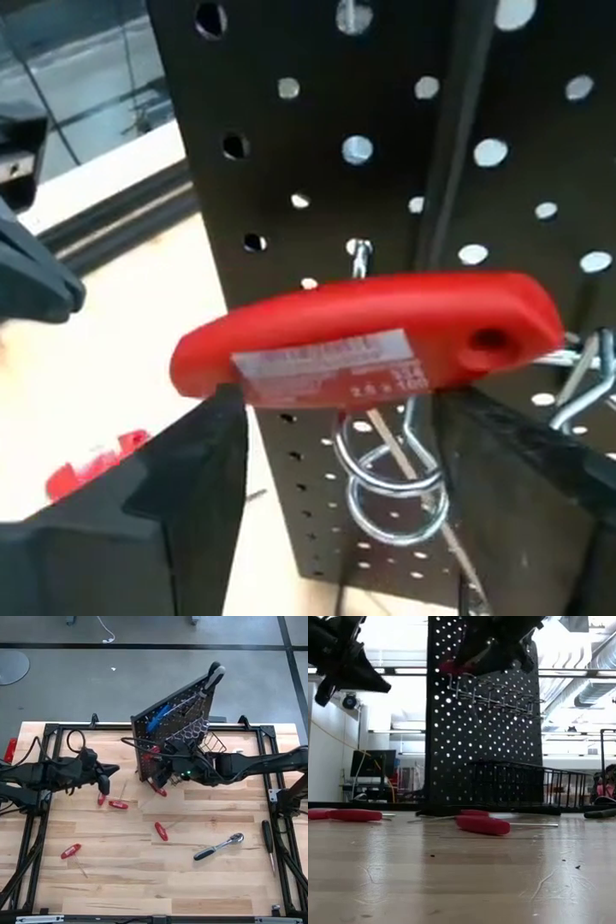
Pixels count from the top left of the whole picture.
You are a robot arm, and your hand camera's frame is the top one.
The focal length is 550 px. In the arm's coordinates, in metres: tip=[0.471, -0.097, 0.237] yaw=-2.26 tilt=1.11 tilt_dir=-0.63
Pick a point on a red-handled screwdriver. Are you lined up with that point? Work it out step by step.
Red-handled screwdriver: at (370, 350)
Spot straight below the gripper: (347, 403)
Error right in the picture ≈ 0.005 m
Error up in the picture ≈ -0.003 m
Picture right, in the arm's axes = (cos(yaw), sin(yaw)) = (cos(-2.26), sin(-2.26)) = (-0.636, -0.772)
Picture up, in the arm's axes = (-sin(yaw), cos(yaw)) = (0.772, -0.636)
Move = error right × picture right + error up × picture up = 0.005 × (-0.636, -0.772) + (-0.003) × (0.772, -0.636) = (-0.005, -0.002) m
New position = tip + move = (0.471, -0.097) + (-0.005, -0.002) = (0.466, -0.099) m
Length of the move = √((-0.005)² + (-0.002)²) = 0.005 m
Lined up (within 0.02 m)? 0.005 < 0.02, so yes
